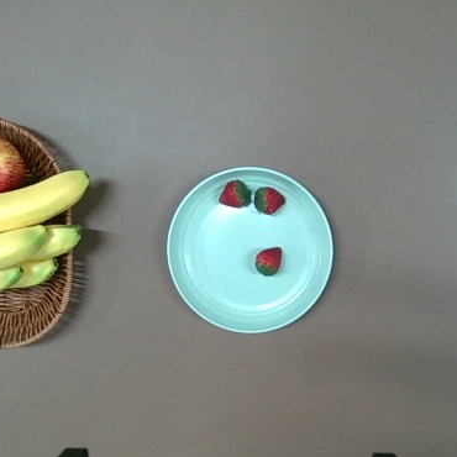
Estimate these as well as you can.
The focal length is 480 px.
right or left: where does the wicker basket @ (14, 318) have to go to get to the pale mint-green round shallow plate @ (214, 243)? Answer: right
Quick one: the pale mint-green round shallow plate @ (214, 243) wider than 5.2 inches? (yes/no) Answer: yes
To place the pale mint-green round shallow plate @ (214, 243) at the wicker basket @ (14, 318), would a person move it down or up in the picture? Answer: down
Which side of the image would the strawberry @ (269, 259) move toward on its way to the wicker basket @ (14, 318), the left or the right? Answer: left
